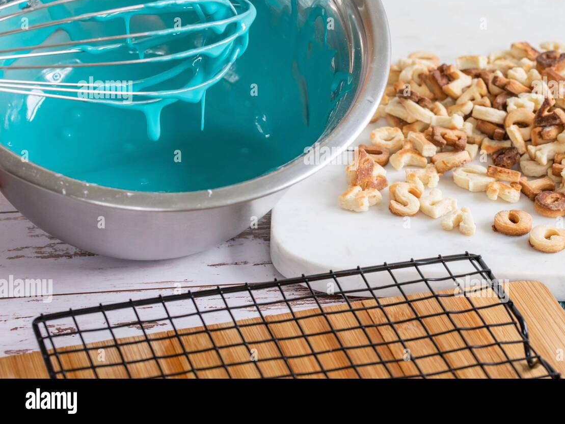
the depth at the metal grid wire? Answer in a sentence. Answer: Looking through the camera, the metal grid wire is about 607 mm away.
